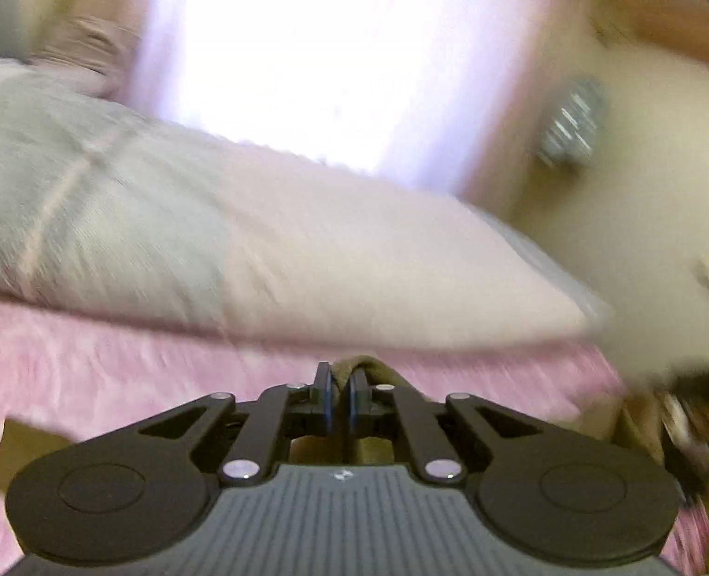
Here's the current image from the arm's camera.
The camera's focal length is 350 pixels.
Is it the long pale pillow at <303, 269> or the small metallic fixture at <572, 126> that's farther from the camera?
The small metallic fixture.
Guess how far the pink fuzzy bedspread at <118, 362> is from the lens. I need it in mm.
295 mm.
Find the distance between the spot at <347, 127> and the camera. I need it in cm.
134 cm.
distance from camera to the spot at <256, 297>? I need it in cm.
39 cm.
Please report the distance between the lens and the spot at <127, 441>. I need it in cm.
6 cm.
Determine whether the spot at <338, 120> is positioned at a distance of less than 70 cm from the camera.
No.
